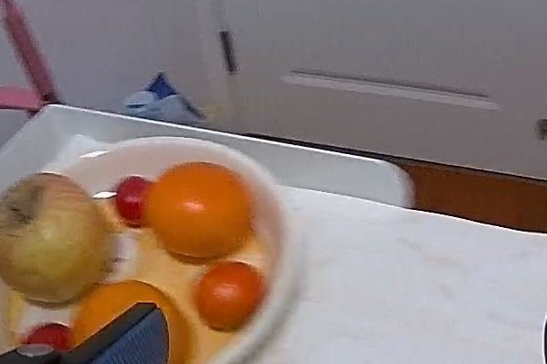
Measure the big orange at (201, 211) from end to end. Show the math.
Physical size ≈ 6.0 cm
Edge pixels: (144, 211), (251, 211)
Size in the image = 251 − 144 = 107 px
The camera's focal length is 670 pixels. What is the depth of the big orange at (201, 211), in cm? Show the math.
Distance = focal length × physical size ÷ size in the image = 670 × 6.0 ÷ 107 = 37.6 cm
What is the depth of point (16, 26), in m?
0.552
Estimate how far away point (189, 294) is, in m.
0.362
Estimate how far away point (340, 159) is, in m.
0.398
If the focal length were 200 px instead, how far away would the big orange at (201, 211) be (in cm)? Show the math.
Distance = focal length × physical size ÷ size in the image = 200 × 6.0 ÷ 107 = 11.2 cm
